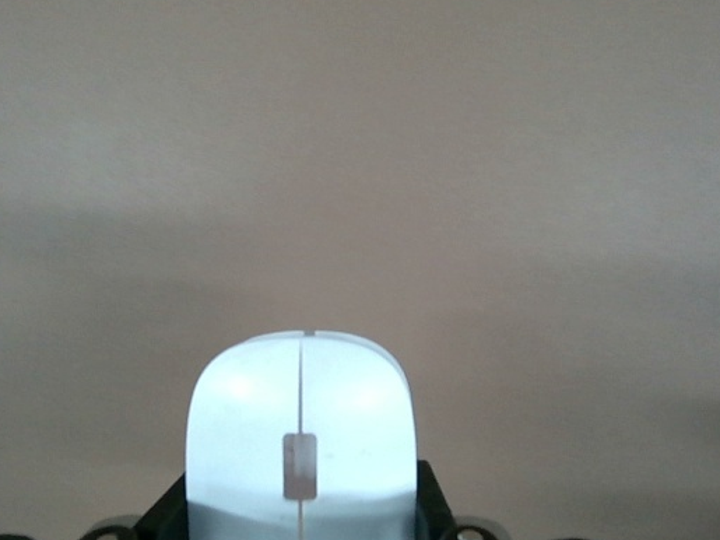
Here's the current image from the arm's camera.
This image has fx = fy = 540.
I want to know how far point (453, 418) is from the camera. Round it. 13 in
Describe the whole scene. A white computer mouse with a grey scroll wheel sits at the bottom of the view, with black gripper parts visible on either side of it. Behind it is a plain, greyish-brown surface with soft, blurry patches of light and shadow.
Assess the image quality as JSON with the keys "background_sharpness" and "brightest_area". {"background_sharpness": "soft and grainy", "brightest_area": "the top of the white object at the bottom"}
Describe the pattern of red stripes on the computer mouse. The mouse has no red stripes; it is plain white with a grey scroll wheel area.
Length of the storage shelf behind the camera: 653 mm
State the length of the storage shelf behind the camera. 653 mm
